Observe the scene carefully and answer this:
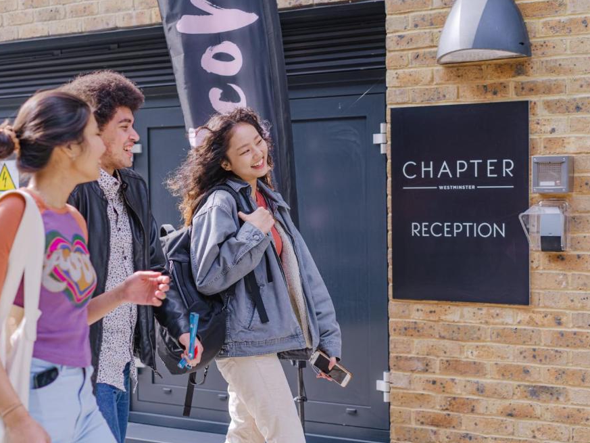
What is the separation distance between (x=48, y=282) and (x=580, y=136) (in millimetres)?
2686

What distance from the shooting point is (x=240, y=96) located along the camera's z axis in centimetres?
374

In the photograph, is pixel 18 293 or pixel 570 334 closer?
pixel 18 293

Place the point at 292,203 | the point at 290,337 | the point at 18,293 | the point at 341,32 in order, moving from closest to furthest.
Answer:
1. the point at 18,293
2. the point at 290,337
3. the point at 292,203
4. the point at 341,32

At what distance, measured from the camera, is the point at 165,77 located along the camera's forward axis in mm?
5418

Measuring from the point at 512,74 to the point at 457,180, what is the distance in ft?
1.87

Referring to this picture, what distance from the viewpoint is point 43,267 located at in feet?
7.14

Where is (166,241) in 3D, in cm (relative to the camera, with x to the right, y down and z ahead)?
(-52, 8, 341)

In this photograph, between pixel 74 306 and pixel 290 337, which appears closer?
pixel 74 306

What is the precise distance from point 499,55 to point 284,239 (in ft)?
4.58

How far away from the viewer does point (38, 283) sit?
2.09 m

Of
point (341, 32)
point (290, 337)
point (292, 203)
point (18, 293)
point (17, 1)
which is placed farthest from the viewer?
point (17, 1)

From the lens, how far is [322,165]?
16.3 feet

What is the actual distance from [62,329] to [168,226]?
4.59ft

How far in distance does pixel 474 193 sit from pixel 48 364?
2571mm

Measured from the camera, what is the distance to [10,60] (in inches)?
233

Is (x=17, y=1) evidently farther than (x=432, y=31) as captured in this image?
Yes

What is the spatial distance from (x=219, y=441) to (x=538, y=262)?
226cm

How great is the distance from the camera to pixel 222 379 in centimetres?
533

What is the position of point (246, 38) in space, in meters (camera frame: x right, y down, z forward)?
(-0.21, -0.79, 3.70)

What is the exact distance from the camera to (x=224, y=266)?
321 cm

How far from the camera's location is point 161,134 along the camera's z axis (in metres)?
5.49

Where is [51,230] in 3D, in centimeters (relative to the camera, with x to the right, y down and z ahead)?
(-63, 2, 221)
